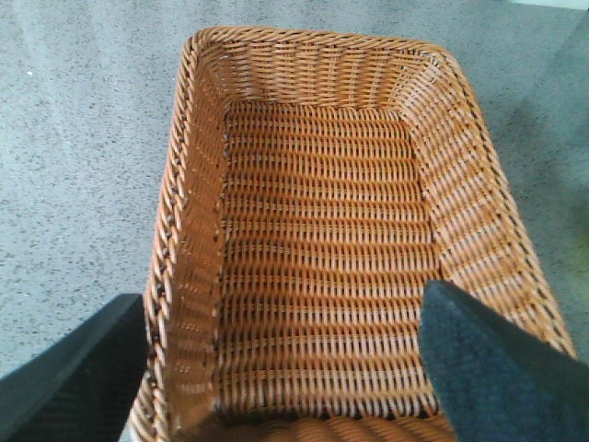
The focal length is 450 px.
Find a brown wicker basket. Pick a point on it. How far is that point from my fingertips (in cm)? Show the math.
Where the fingertips would meet: pixel (293, 331), depth ≈ 11.6 cm
Brown wicker basket: pixel (334, 180), depth ≈ 38.0 cm
Ahead = object depth − fingertip depth = 38.0 − 11.6 = 26.4 cm
Right of the fingertips ≈ 3.4 cm
Down from the fingertips ≈ -5.2 cm
Distance = √(ahead² + right² + down²) = √(26.4² + 3.4² + (-5.2)²) = 27.1 cm
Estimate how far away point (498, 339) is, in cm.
8.4
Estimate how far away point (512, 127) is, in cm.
46.7
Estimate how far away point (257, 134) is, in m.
0.40
